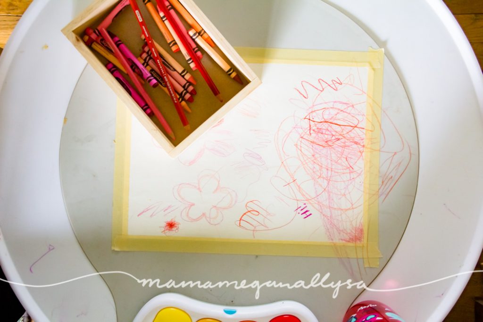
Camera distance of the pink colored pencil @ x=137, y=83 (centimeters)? 60.0cm
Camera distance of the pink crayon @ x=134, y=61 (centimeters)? 60.4cm
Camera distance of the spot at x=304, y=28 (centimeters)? 62.8cm
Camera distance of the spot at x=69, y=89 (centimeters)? 61.2cm
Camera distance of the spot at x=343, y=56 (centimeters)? 62.7cm
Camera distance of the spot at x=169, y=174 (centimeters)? 62.0cm
